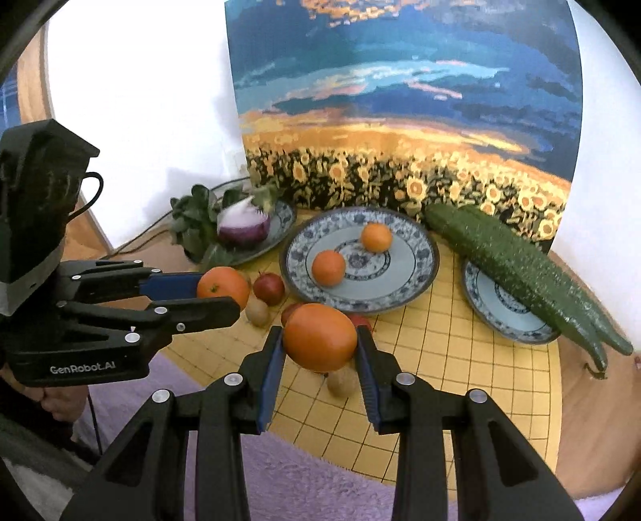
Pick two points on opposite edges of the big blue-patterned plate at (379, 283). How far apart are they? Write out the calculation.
Actual size ≈ 17.4 cm
Edge pixels: (281, 253), (438, 266)
Size in pixels = √((438 - 281)² + (266 - 253)²) = 158 px
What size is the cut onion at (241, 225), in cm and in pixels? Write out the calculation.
Actual size ≈ 6.6 cm
Edge pixels: (218, 237), (266, 213)
Size in pixels = √((266 - 218)² + (237 - 213)²) = 54 px
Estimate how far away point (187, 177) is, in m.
0.414
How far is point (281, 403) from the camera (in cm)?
17.6
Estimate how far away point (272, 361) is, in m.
0.091
